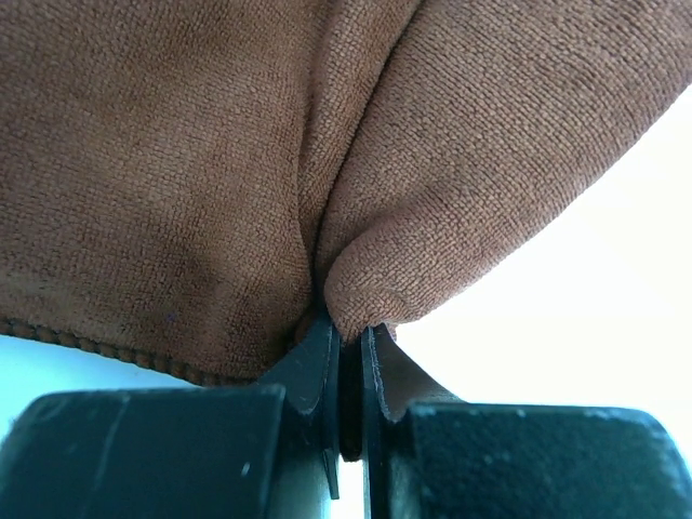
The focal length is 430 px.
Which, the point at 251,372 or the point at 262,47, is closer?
the point at 262,47

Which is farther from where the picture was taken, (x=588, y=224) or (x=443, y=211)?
(x=588, y=224)

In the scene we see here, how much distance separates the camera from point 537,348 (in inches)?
9.86

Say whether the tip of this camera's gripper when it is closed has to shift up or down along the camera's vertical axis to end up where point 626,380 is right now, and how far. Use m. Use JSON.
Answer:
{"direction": "down", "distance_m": 0.074}

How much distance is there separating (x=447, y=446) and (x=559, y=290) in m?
0.240

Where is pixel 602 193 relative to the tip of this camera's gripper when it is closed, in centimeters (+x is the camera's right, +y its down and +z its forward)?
(14.2, -5.9, 8.9)

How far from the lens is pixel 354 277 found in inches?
4.68

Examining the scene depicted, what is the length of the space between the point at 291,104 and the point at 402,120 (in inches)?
1.22

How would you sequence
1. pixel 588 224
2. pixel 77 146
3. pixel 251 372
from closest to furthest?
1. pixel 77 146
2. pixel 251 372
3. pixel 588 224

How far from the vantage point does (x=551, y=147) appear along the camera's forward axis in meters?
0.112

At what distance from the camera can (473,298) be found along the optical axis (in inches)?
8.00

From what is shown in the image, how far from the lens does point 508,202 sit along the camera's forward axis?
11.5cm

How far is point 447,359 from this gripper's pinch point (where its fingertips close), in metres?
0.078

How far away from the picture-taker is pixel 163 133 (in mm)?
109

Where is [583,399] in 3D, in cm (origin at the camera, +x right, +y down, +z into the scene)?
(16.6, 9.7, 30.7)

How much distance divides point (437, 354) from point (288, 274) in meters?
0.103

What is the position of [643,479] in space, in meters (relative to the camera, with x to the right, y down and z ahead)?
(0.021, 0.015, 0.030)

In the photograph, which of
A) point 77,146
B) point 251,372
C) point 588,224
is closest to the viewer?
point 77,146

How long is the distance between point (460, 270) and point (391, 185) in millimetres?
31

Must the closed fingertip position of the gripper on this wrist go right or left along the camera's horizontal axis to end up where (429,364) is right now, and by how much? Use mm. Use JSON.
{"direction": "right", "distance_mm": 37}

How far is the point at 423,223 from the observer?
0.381 feet

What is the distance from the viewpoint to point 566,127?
110 millimetres

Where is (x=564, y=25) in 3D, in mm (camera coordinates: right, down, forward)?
(52, -60, 105)

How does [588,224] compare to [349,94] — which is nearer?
[349,94]

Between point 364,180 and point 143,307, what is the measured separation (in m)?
0.073

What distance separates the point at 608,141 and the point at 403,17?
0.208ft

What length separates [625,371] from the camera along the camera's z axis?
333mm
